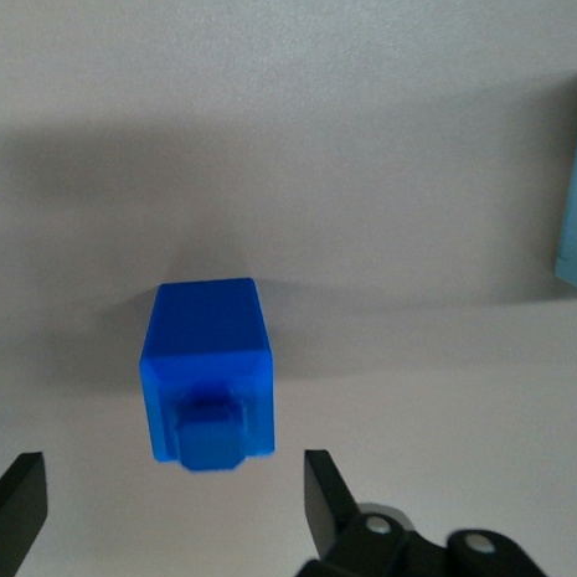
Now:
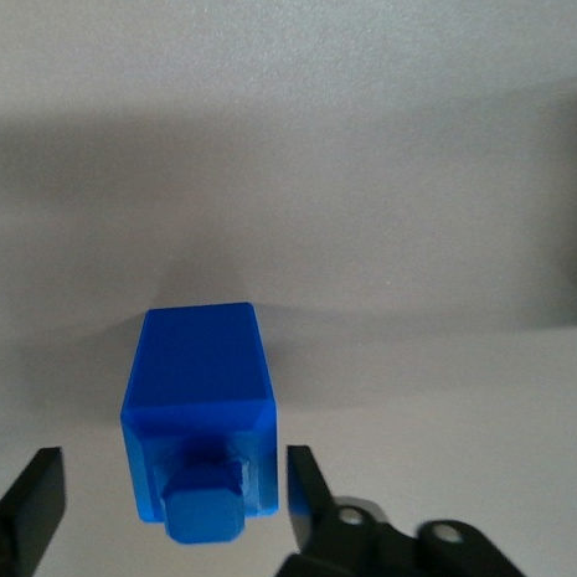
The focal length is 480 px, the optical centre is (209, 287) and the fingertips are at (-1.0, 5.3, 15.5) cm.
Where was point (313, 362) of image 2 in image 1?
[308, 333]
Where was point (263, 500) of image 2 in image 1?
[261, 439]
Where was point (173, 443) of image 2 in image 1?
[184, 387]
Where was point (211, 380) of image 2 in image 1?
[218, 337]
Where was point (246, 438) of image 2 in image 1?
[246, 383]
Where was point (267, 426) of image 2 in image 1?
[264, 372]
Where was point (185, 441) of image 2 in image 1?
[194, 385]
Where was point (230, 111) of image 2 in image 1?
[233, 106]
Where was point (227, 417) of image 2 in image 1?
[230, 365]
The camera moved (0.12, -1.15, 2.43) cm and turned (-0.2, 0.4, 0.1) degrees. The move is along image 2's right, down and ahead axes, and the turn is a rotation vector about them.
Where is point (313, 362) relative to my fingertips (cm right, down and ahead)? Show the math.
Same point in image 1: (308, 333)
Lens distortion: small
Corrected for the turn = (308, 333) rotated by (0.2, -0.4, -0.1) degrees = (305, 331)
Disparity in y = 331 − 362 = -31 px
Pixels from centre = 331 − 287 = 44 px
Depth = (focal length × move down − pixels from centre × move ahead) ÷ disparity = (480 × (-1.15) − 44 × 2.43) ÷ (-31) = (-552 − 106.92) ÷ (-31) = -658.92 ÷ (-31) = 21.3 cm
Right of the camera = (x − centre x) × depth ÷ focal length = (313 − 209) × 21.3 ÷ 480 = 4.6 cm
Down from the camera = (y − centre y) × depth ÷ focal length = (362 − 287) × 21.3 ÷ 480 = 3.3 cm
Offset = (right, down, depth) − fingertips = (4.6, 3.3, 21.3) − (-1.0, 5.3, 15.5) = (5.6, -2.0, 5.8) cm
Between the fingers? no
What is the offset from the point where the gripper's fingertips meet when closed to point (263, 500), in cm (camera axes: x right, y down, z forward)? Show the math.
Same point in image 1: (261, 439)
Lens distortion: small
Corrected for the turn = (261, 439) rotated by (0.2, -0.4, -0.1) degrees = (258, 437)
Disparity in y = 437 − 500 = -63 px
Pixels from centre = 437 − 287 = 150 px
Depth = (focal length × move down − pixels from centre × move ahead) ÷ disparity = (480 × (-1.15) − 150 × 2.43) ÷ (-63) = (-552 − 364.5) ÷ (-63) = -916.5 ÷ (-63) = 14.5 cm
Right of the camera = (x − centre x) × depth ÷ focal length = (263 − 209) × 14.5 ÷ 480 = 1.6 cm
Down from the camera = (y − centre y) × depth ÷ focal length = (500 − 287) × 14.5 ÷ 480 = 6.4 cm
Offset = (right, down, depth) − fingertips = (1.6, 6.4, 14.5) − (-1.0, 5.3, 15.5) = (2.6, 1.1, -1.0) cm
Between the fingers? maybe
